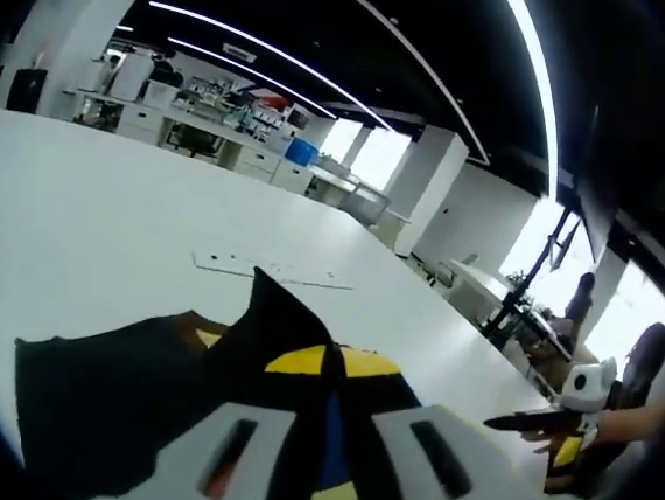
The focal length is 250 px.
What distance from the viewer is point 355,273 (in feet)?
1.828

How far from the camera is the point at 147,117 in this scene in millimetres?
1317

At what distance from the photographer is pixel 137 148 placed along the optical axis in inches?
20.02

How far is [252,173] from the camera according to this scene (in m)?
2.101

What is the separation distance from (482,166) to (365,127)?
2.934 m

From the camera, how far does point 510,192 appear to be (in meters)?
3.918

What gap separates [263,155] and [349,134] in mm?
4217

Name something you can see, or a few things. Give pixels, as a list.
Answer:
- black sleeve [110,391]
- flat white sheet [273,272]

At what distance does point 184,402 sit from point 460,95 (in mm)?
4090

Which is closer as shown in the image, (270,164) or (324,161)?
(270,164)

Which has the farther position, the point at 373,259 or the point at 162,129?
the point at 162,129

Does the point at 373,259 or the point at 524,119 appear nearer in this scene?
the point at 373,259

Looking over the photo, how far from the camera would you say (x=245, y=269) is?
0.347 meters

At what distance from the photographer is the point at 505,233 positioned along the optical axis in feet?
12.813

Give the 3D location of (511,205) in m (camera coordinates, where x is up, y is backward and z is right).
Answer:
(0.869, -3.878, 3.561)

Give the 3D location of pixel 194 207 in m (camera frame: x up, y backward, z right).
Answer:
(0.082, -0.422, -0.271)

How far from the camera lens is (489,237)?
413.1cm

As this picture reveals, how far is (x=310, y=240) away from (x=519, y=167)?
4886 millimetres
